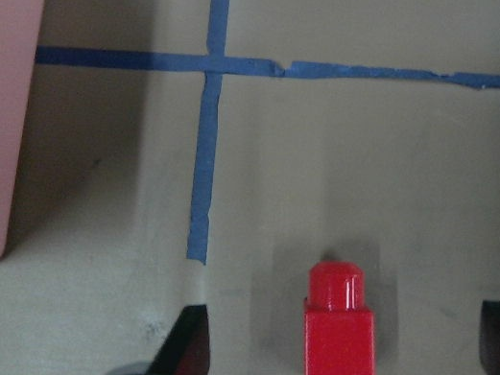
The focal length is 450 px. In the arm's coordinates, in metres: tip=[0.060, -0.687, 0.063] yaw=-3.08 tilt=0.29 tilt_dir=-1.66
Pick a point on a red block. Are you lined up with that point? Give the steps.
Red block: pixel (340, 349)
Where the gripper would land: (331, 295)
Offset right in the picture ≈ 0.004 m
Offset up in the picture ≈ -0.022 m
Picture right, in the arm's axes = (cos(yaw), sin(yaw)) = (cos(-3.08), sin(-3.08)) = (-0.998, -0.062)
Picture up, in the arm's axes = (-sin(yaw), cos(yaw)) = (0.062, -0.998)
Move = offset right × picture right + offset up × picture up = 0.004 × (-0.998, -0.062) + (-0.022) × (0.062, -0.998) = (-0.005, 0.022) m
Goal = tip + move = (0.060, -0.687) + (-0.005, 0.022) = (0.055, -0.665) m
Distance to move = √((-0.005)² + 0.022²) = 0.023 m
Lined up (within 0.02 m)? 0.023 ≥ 0.02, so no
